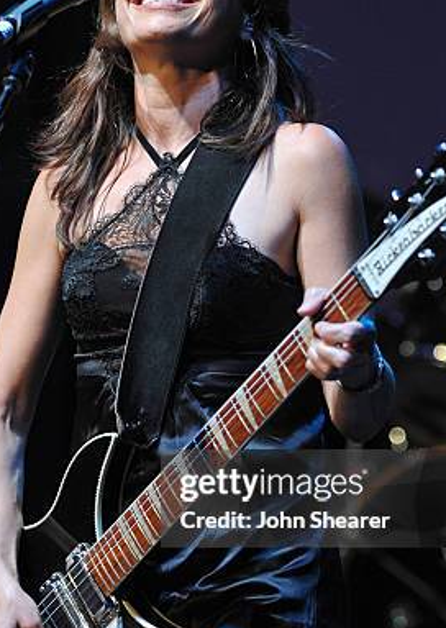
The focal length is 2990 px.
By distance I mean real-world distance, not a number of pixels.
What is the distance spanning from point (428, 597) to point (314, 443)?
16.3ft

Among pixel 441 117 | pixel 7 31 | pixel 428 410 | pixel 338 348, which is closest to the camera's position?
pixel 338 348

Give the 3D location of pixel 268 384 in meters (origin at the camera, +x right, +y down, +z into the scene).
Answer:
(0.06, 0.10, 4.09)

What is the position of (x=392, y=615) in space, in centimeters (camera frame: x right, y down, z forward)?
(53, 94, 929)

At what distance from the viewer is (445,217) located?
383 cm

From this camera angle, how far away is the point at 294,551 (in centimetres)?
411

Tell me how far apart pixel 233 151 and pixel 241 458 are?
1.57 feet

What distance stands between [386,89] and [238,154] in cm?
285

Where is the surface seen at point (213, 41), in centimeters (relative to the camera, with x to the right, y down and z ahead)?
(-1, -41, 454)

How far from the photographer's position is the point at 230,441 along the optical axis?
417 cm

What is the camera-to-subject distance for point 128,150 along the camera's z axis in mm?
4767

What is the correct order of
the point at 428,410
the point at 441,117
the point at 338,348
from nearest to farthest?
the point at 338,348
the point at 441,117
the point at 428,410

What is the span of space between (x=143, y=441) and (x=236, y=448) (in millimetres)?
218

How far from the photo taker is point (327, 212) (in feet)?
13.9

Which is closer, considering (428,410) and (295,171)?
(295,171)

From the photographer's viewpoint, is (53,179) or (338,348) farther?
(53,179)

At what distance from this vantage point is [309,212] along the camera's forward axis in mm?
4255

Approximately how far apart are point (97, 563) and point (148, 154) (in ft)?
2.30

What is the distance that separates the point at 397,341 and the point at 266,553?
16.3 feet

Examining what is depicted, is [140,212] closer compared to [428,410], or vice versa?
[140,212]

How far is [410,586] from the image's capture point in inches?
365

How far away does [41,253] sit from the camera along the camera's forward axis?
4.73m

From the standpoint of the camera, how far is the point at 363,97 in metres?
7.48
